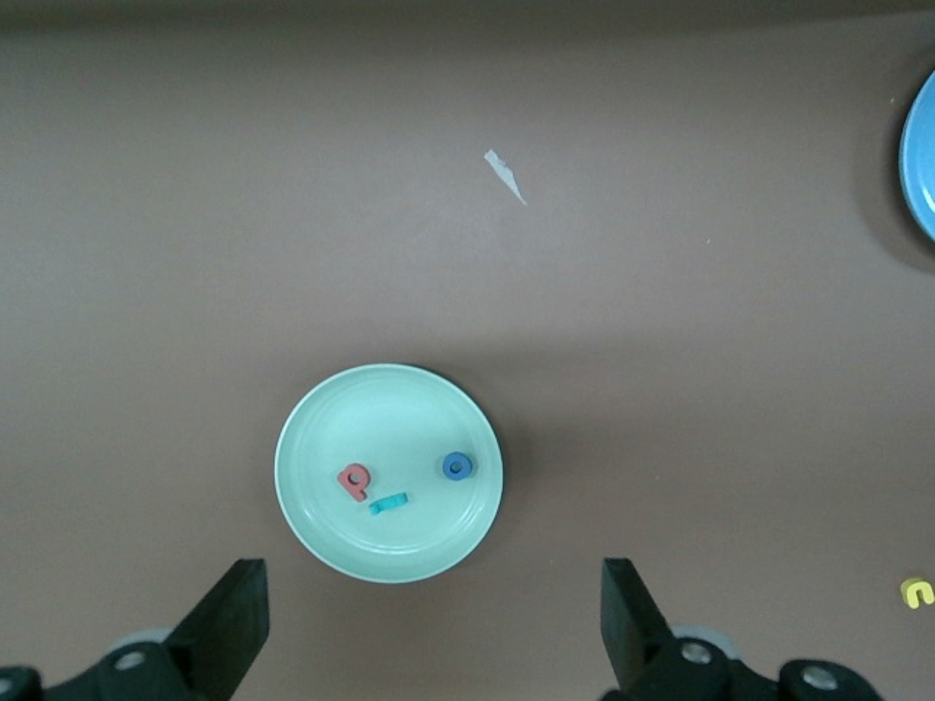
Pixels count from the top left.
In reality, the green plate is 20 cm wide.
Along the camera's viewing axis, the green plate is 50 cm out.
